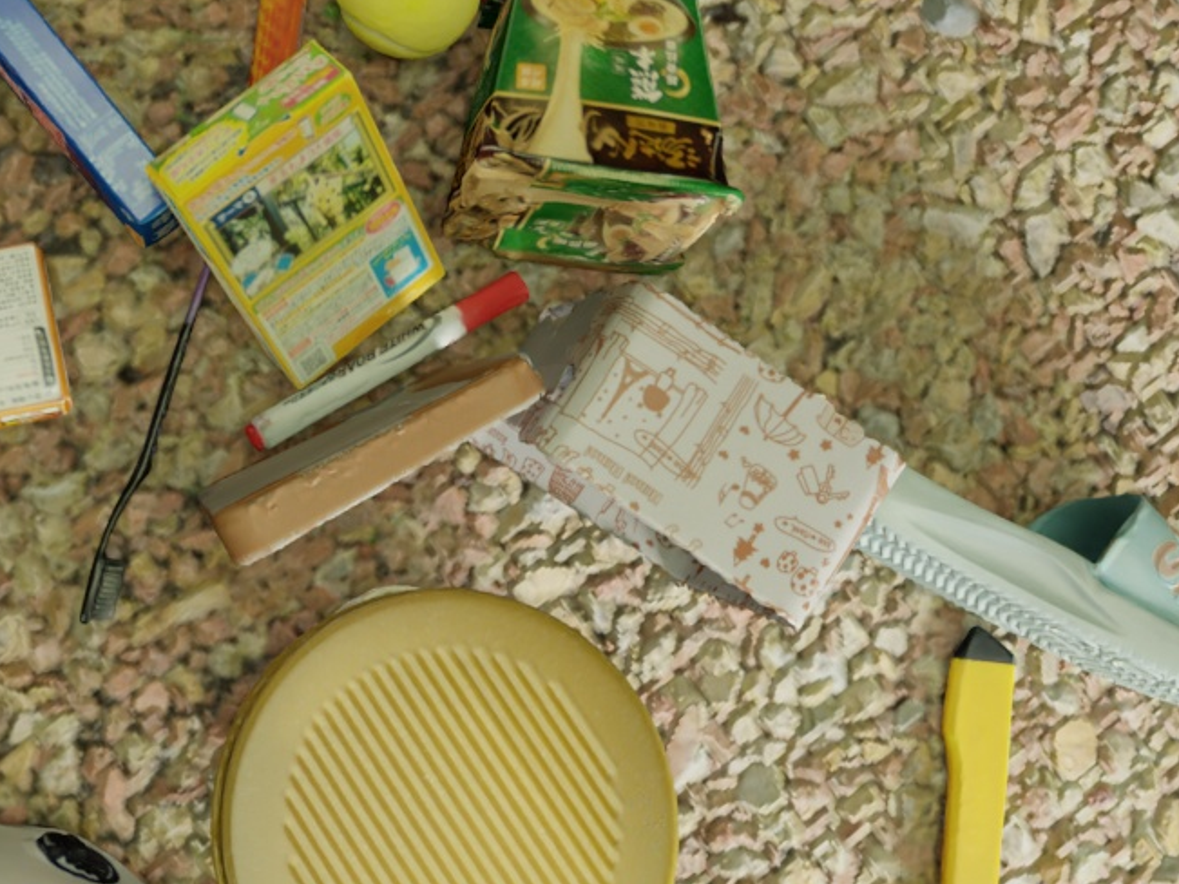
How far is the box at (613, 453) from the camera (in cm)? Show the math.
Edge pixels: (203, 488), (847, 555)
Physical size ≈ 26.5 cm
Size in the image = sqrt((847 - 203)^2 + (555 - 488)^2) = 647 px
Focal length ≈ 1660 px
Distance from the camera = focal length * physical size / size in the image = 1660 * 26.5 / 647 = 68.0 cm
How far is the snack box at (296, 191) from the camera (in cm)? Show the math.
Edge pixels: (228, 103), (384, 323)
Physical size ≈ 11.4 cm
Size in the image = sqrt((384 - 228)^2 + (323 - 103)^2) = 270 px
Distance from the camera = focal length * physical size / size in the image = 1660 * 11.4 / 270 = 70.1 cm
